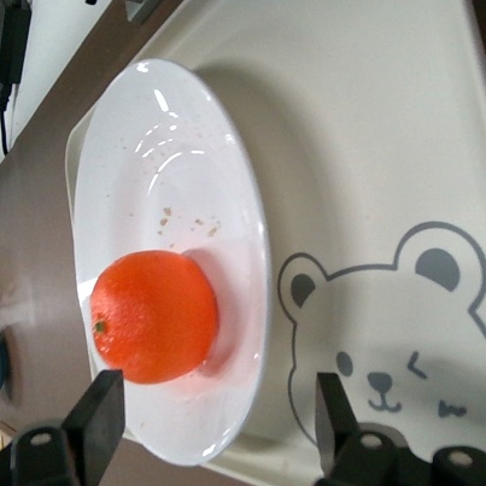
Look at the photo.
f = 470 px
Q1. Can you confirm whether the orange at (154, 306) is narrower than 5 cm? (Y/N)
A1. N.

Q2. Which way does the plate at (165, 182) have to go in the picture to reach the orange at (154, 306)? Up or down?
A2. Down.

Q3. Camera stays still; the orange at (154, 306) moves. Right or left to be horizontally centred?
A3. Right.

